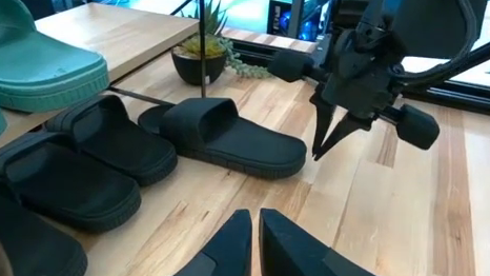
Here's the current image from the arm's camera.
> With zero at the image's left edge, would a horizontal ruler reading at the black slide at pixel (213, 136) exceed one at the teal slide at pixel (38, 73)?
yes
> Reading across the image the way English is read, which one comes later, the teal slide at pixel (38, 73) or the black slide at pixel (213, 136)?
the black slide
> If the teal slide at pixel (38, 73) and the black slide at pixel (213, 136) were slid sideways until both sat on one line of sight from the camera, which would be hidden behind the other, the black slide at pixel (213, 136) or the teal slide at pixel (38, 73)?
the black slide
